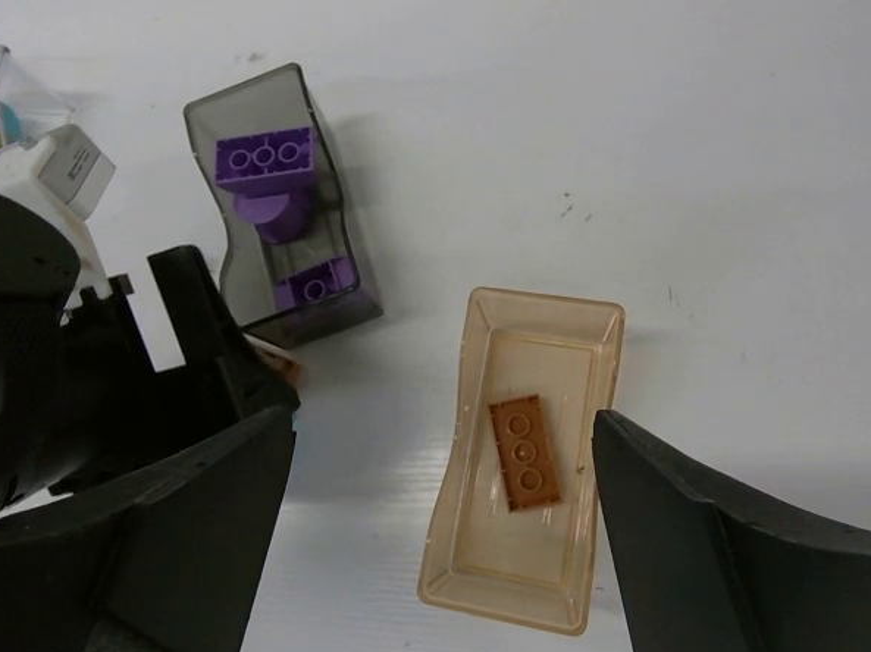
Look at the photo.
Q: If I exchange the positions of the orange-brown lego at (529, 473) and the purple brick at (270, 162), which way does the purple brick at (270, 162) travel in this photo, left or right?
A: right
Q: Scanning the camera image from right to left, does the orange-brown lego at (529, 473) show up earlier than the gripper?
A: yes
Q: Which side of the image, right or left, is nearer to the purple brick at (270, 162)?
A: left
